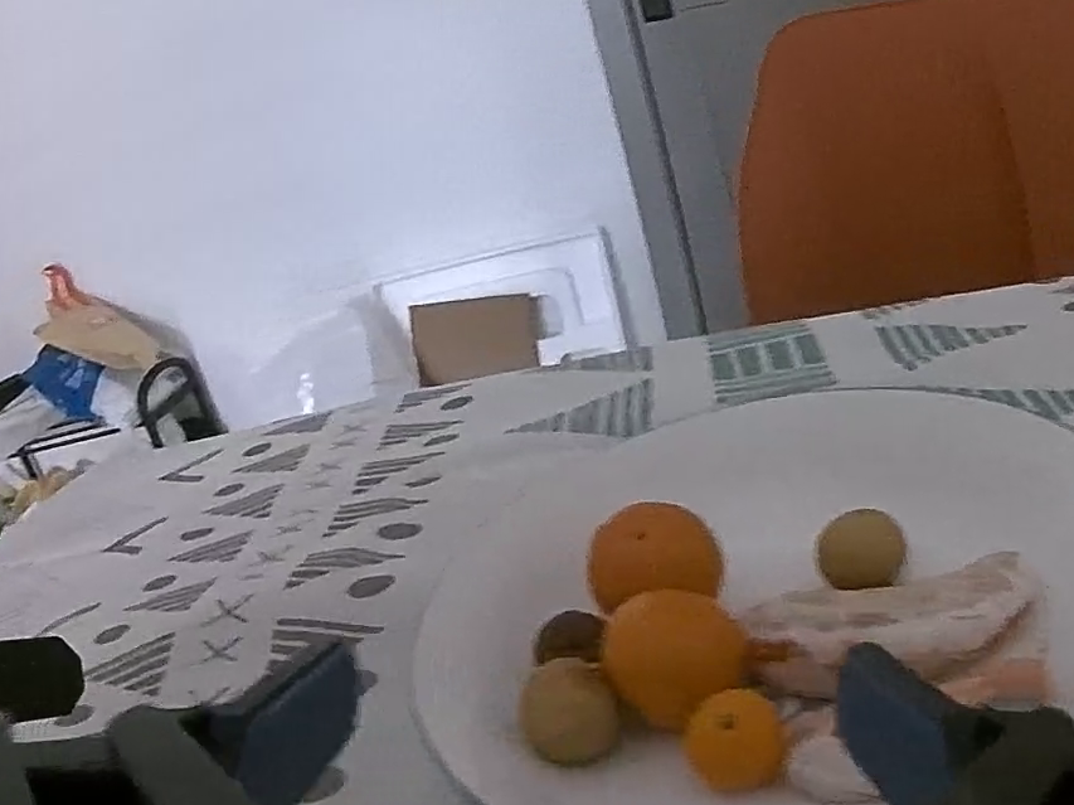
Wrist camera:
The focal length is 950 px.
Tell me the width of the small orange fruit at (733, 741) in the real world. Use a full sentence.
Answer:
To grasp the small orange fruit at (733, 741), the gripper must open about 2.5 centimetres.
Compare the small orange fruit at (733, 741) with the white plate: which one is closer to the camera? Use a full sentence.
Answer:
From the camera's viewpoint, the closer of the small orange fruit at (733, 741) and the white plate is the small orange fruit.
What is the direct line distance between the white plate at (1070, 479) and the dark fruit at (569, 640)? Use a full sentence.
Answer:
Between the white plate and the dark fruit at (569, 640), the distance is 15.3 centimetres.
